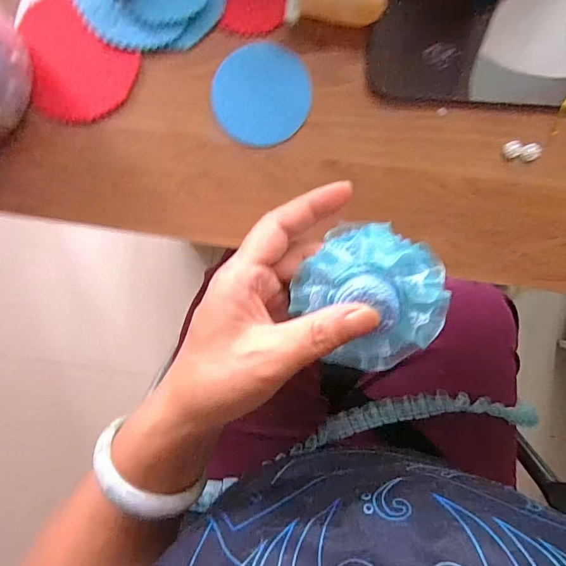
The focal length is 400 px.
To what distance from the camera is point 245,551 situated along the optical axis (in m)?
0.21

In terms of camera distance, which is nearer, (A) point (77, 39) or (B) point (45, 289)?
(A) point (77, 39)

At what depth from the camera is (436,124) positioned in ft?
0.78

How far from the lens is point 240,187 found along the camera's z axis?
0.808ft

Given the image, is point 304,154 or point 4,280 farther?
point 4,280

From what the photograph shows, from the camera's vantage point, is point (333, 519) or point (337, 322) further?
point (333, 519)

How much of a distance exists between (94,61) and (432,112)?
20.3cm

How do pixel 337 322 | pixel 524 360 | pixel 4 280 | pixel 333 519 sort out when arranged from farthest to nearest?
1. pixel 4 280
2. pixel 524 360
3. pixel 333 519
4. pixel 337 322

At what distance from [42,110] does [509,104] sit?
0.28 m

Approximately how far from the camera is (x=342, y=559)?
211 millimetres

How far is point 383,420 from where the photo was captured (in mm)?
449

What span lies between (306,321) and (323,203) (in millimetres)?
63

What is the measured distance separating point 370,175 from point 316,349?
0.12 m

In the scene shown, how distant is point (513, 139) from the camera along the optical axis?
24.0cm

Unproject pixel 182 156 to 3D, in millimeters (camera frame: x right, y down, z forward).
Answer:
(-61, -77, 241)

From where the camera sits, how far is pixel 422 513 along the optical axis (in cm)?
22.7

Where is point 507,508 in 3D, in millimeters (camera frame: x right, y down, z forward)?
(125, 126, 222)

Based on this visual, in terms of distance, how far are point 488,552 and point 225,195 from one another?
0.24m

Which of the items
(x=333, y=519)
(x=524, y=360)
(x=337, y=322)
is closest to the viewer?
(x=337, y=322)

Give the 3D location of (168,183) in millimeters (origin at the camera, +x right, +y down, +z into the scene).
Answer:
(-71, -61, 244)

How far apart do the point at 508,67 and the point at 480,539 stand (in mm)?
264

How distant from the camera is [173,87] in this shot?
23.8 cm

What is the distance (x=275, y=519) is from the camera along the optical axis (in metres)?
0.23
